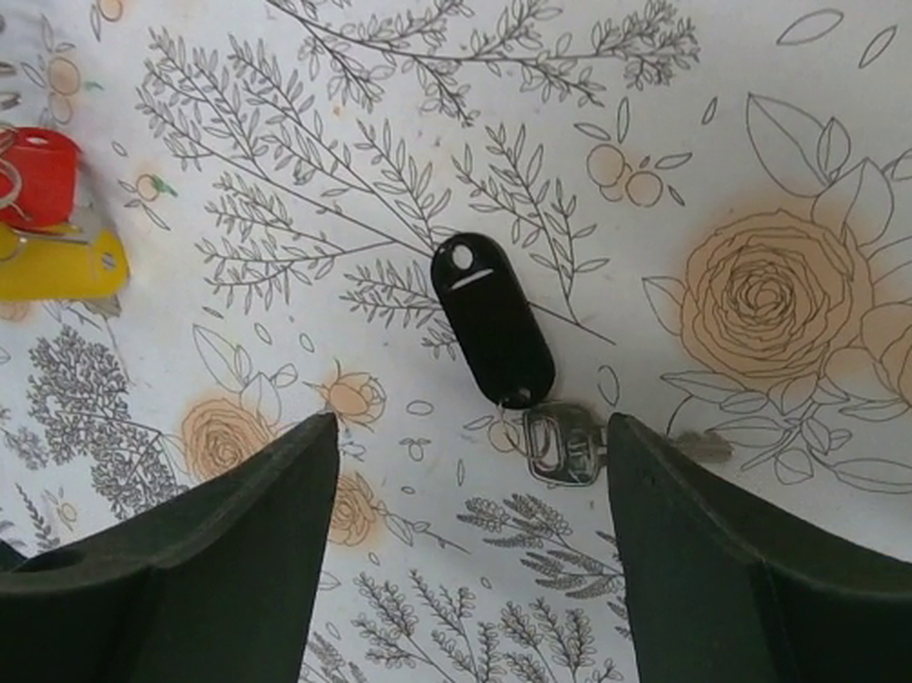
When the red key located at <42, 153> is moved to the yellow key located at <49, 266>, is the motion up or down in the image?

down

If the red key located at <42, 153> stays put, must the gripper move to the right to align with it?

nope

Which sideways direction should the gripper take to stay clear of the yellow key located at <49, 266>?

right

